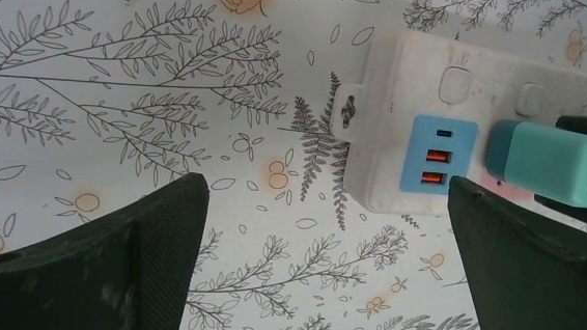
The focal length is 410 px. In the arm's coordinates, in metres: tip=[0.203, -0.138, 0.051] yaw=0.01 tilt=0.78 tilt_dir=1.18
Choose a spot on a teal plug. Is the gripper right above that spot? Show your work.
Teal plug: pixel (583, 171)
Spot straight below the gripper: (294, 158)
Gap right in the picture ~ 0.081 m
Gap up in the picture ~ 0.006 m (measured in the arm's xy plane; from this camera angle, the point appears below the landing spot)
Picture right, in the arm's axes = (cos(yaw), sin(yaw)) = (cos(0.01), sin(0.01)) = (1.000, 0.010)
Picture up, in the arm's axes = (-sin(yaw), cos(yaw)) = (-0.010, 1.000)
Move = gap right * picture right + gap up * picture up = 0.081 * (1.000, 0.010) + 0.006 * (-0.010, 1.000) = (0.081, 0.007) m
New position = tip + move = (0.203, -0.138) + (0.081, 0.007) = (0.284, -0.131) m
Distance to move = sqrt(0.081**2 + 0.007**2) = 0.081 m
Lined up (within 0.02 m)? 0.081 >= 0.02, so no
